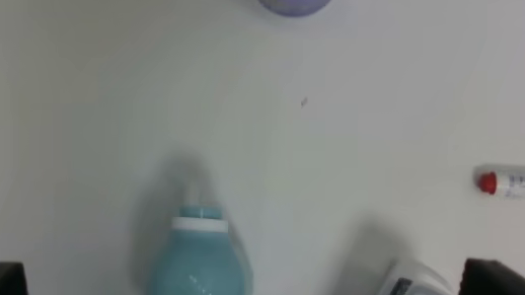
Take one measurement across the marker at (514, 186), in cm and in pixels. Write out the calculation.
Real size ≈ 1.8 cm
Edge pixels: (514, 170), (514, 197)
Size in the image = 197 - 170 = 27 px
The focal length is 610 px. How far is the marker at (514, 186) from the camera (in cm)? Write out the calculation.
Depth = focal length × real size / size in the image = 610 × 1.8 / 27 = 40.7 cm
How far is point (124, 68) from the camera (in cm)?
44.9
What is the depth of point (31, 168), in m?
0.449
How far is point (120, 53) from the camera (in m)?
0.450
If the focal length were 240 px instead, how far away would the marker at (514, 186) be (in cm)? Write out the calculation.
Depth = focal length × real size / size in the image = 240 × 1.8 / 27 = 16.0 cm
